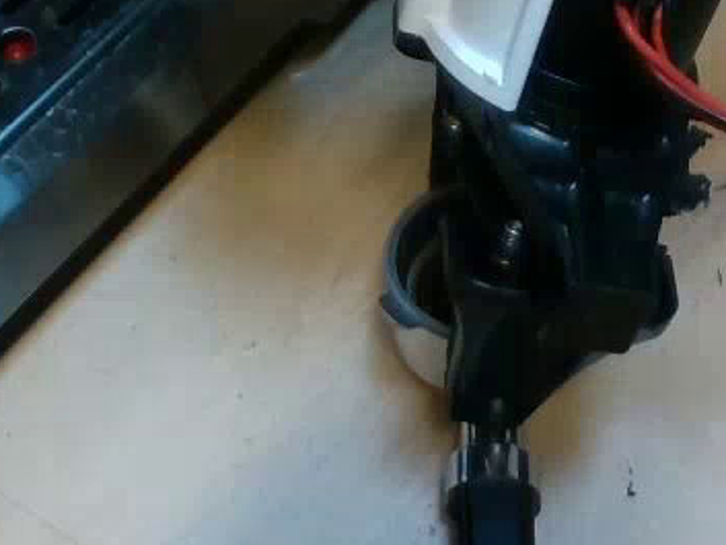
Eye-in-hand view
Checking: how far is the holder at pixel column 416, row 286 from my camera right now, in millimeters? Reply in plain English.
As far as I can tell, the holder at pixel column 416, row 286 is 348 mm from the camera.
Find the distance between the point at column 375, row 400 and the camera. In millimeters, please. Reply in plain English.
The camera sees the point at column 375, row 400 at a depth of 363 mm.
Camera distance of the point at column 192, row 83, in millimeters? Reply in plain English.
The camera is separated from the point at column 192, row 83 by 378 mm.
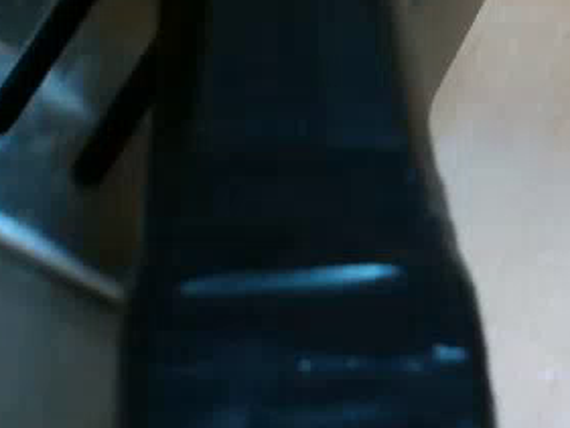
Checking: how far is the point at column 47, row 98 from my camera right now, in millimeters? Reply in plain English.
As far as I can tell, the point at column 47, row 98 is 179 mm from the camera.
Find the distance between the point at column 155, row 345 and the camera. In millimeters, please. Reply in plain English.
The camera sees the point at column 155, row 345 at a depth of 85 mm.
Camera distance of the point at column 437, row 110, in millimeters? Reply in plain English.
The camera is separated from the point at column 437, row 110 by 244 mm.
